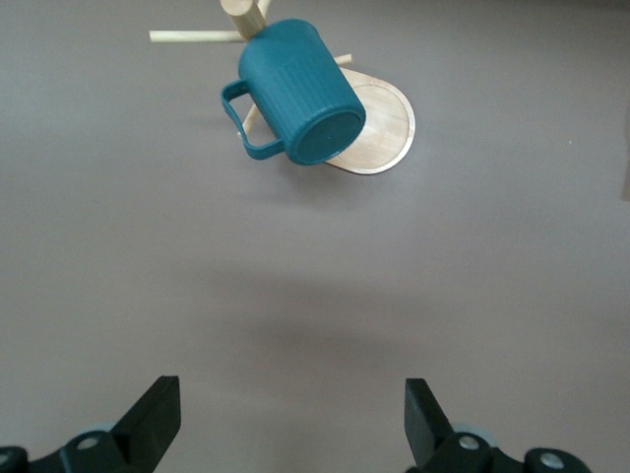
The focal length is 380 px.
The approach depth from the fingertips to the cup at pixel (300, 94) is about 14.5 centimeters.
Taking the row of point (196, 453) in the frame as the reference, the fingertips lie above it.
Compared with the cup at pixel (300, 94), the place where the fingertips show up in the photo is lower.
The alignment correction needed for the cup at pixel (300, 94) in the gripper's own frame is 0.3 centimeters to the left and 16.3 centimeters up.
